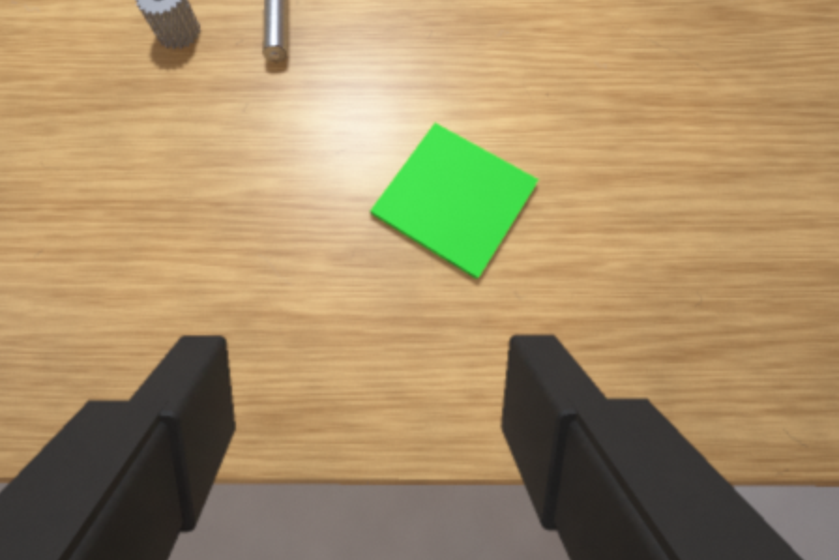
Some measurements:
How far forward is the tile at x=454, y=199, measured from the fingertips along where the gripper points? 8.0 centimetres
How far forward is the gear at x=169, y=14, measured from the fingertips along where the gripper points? 11.7 centimetres
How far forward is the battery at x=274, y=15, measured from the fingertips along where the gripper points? 12.6 centimetres
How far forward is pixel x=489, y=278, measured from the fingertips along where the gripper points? 6.5 centimetres
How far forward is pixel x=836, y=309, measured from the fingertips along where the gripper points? 5.6 centimetres
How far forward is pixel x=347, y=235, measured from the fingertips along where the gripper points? 7.6 centimetres
